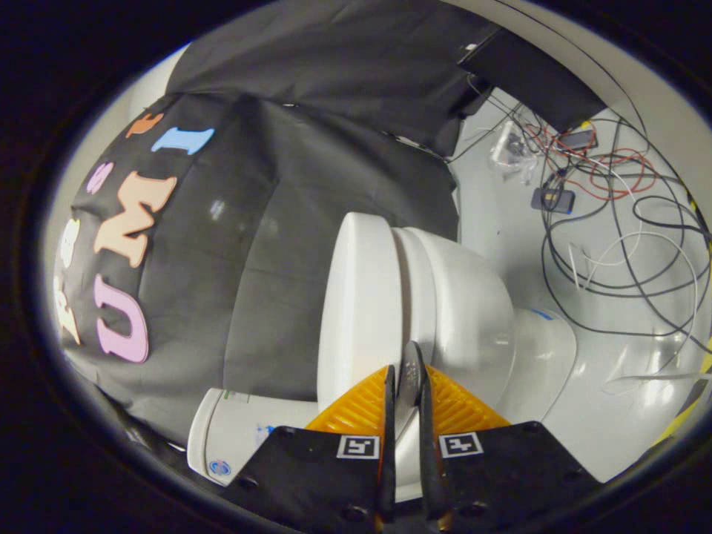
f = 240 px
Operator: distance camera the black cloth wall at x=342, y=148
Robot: roughly 31.1 in
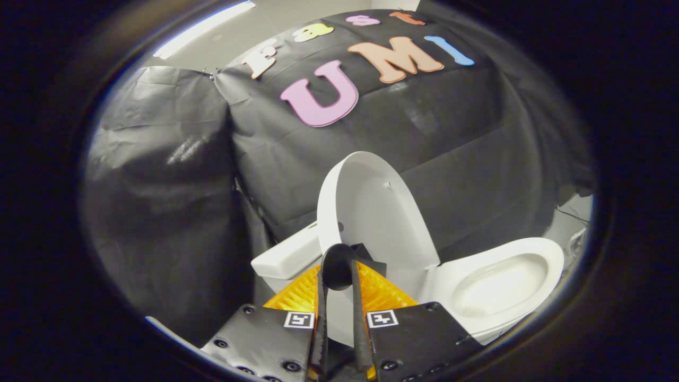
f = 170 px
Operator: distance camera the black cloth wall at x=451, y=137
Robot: roughly 20.5 in
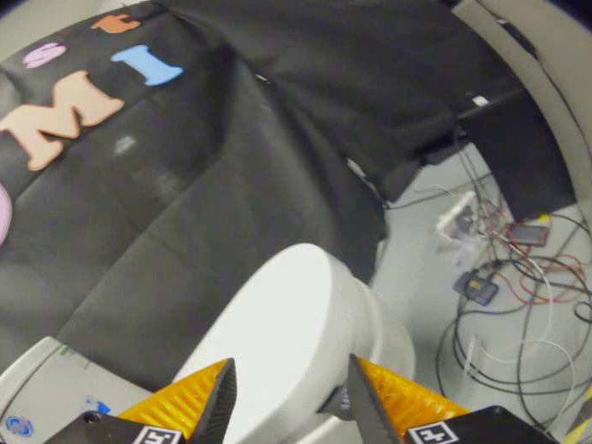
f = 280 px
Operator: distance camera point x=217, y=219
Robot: roughly 30.9 in
